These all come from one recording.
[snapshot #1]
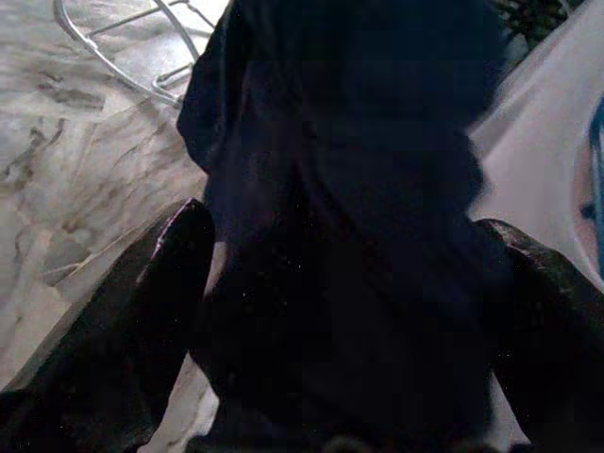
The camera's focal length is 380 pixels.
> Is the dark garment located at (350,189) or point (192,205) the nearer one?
the dark garment located at (350,189)
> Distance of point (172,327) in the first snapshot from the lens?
0.075m
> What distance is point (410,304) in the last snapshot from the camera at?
0.070m
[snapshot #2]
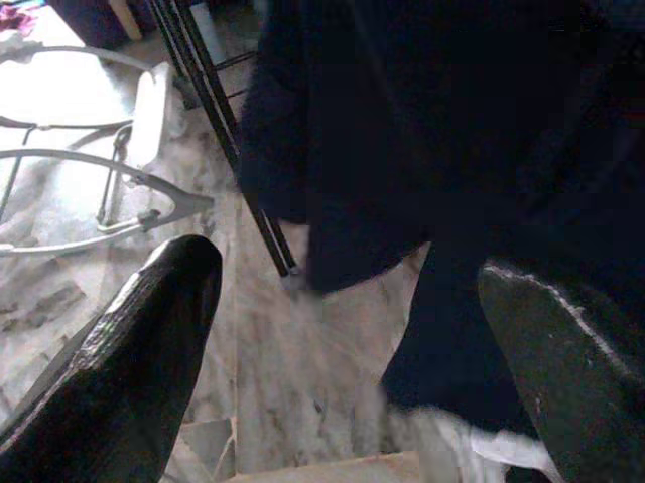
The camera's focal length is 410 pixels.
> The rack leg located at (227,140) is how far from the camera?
0.641m
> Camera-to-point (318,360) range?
0.770m
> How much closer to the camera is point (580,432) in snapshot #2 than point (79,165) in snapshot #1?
0.834m
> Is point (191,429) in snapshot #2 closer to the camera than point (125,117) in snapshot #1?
yes
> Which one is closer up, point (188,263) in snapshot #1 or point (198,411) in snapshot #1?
point (188,263) in snapshot #1
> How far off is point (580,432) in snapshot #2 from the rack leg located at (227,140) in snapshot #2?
0.636m
